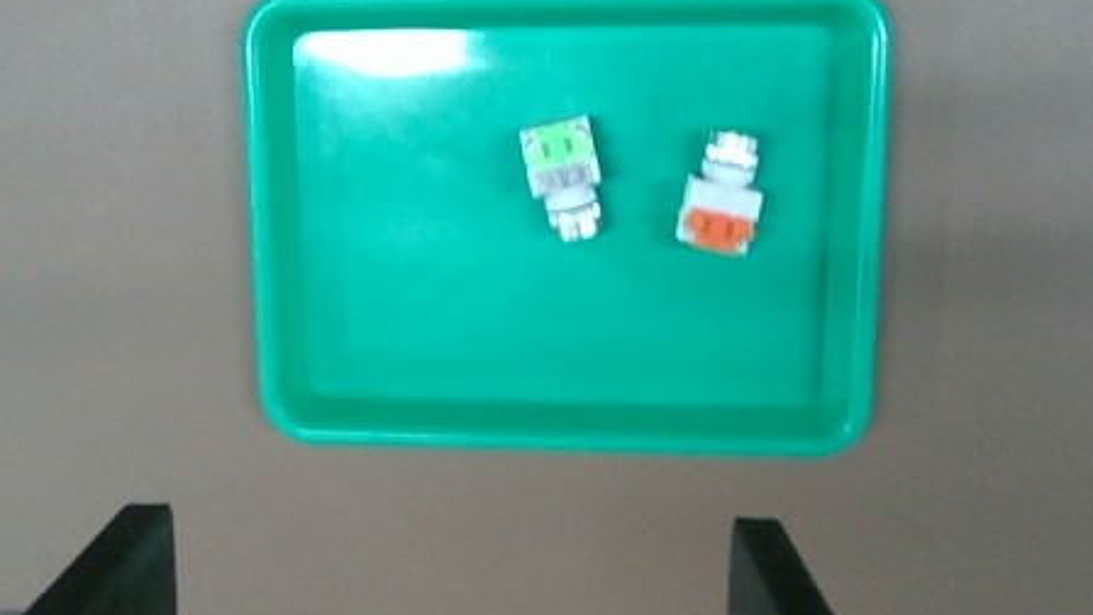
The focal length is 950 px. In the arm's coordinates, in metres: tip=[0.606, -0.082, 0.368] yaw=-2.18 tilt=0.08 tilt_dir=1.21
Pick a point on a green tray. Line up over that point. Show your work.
Green tray: at (425, 313)
Where the gripper would land: (548, 252)
Error right in the picture: about -0.071 m
Error up in the picture: about -0.036 m
Picture right, in the arm's axes = (cos(yaw), sin(yaw)) = (cos(-2.18), sin(-2.18)) = (-0.572, -0.820)
Picture up, in the arm's axes = (-sin(yaw), cos(yaw)) = (0.820, -0.572)
Move = error right * picture right + error up * picture up = -0.071 * (-0.572, -0.820) + (-0.036) * (0.820, -0.572) = (0.011, 0.079) m
Target = tip + move = (0.606, -0.082) + (0.011, 0.079) = (0.617, -0.003) m
Distance to move = sqrt(0.011^2 + 0.079^2) = 0.080 m
Lined up to begin with (within 0.02 m)? 0.080 >= 0.02, so no
